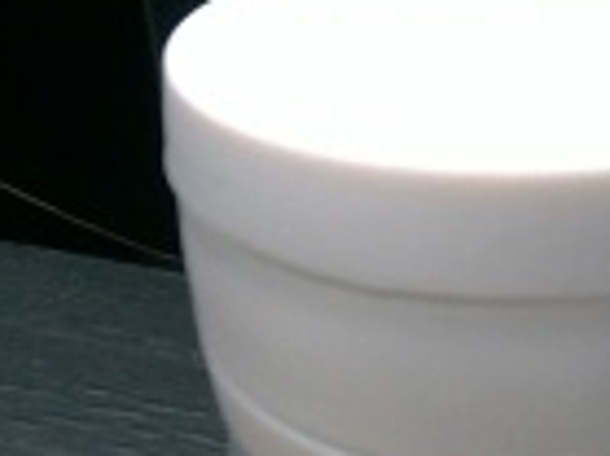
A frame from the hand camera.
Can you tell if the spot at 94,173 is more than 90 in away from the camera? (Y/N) N
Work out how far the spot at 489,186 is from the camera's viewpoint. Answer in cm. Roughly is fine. 6 cm
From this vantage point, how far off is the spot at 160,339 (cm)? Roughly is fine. 29 cm
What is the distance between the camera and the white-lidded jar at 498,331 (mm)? 67 mm
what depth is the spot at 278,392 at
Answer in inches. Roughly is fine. 3 in
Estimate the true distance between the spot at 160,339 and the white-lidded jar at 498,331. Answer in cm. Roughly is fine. 23 cm
